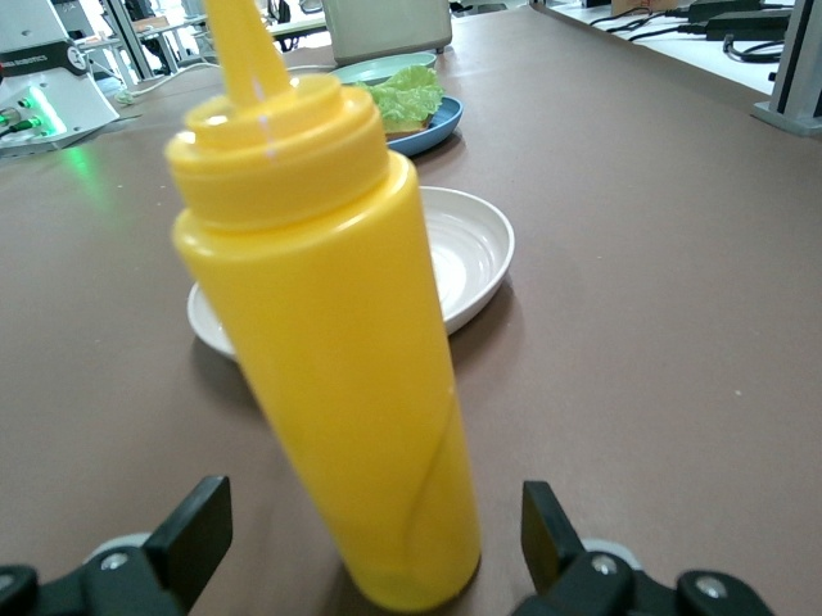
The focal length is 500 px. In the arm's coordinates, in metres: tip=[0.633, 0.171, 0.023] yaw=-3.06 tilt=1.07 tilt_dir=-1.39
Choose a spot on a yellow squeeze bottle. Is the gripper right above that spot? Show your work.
Yellow squeeze bottle: at (301, 238)
Spot straight below the gripper: (397, 533)
Error right in the picture ≈ 0.013 m (measured in the arm's xy plane; from this camera angle, the point appears left of the landing spot)
Error up in the picture ≈ -0.029 m (measured in the arm's xy plane; from this camera angle, the point appears above the landing spot)
Picture right, in the arm's axes = (cos(yaw), sin(yaw)) = (cos(-3.06), sin(-3.06)) = (-0.997, -0.082)
Picture up, in the arm's axes = (-sin(yaw), cos(yaw)) = (0.082, -0.997)
Move = error right × picture right + error up × picture up = 0.013 × (-0.997, -0.082) + (-0.029) × (0.082, -0.997) = (-0.015, 0.028) m
New position = tip + move = (0.633, 0.171) + (-0.015, 0.028) = (0.618, 0.199) m
Distance to move = √((-0.015)² + 0.028²) = 0.032 m
Lined up (within 0.02 m)? 0.032 ≥ 0.02, so no
